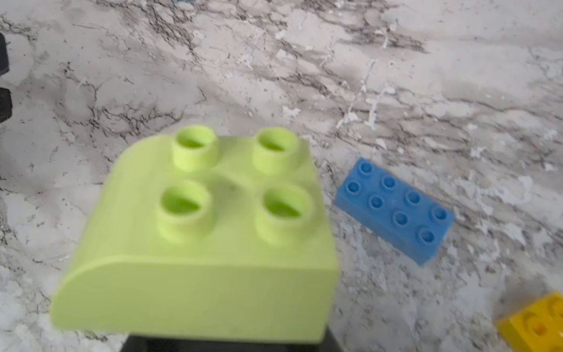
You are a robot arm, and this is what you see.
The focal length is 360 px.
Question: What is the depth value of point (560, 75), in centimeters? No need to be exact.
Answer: 31 cm

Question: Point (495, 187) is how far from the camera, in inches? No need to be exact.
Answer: 11 in

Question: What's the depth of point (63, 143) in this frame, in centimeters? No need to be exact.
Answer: 29 cm

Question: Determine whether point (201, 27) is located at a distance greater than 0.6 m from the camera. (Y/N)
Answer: N

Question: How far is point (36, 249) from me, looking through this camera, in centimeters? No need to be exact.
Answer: 25 cm

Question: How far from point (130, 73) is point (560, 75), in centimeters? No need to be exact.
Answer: 36 cm

